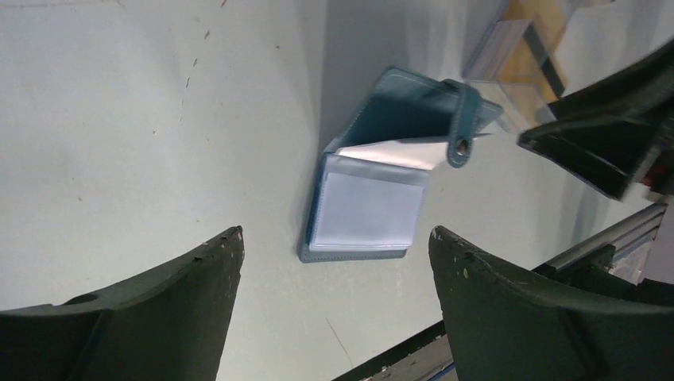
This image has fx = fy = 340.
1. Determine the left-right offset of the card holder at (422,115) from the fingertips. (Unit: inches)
2.2 in to the right
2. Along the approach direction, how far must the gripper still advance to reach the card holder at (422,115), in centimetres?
9.6 cm
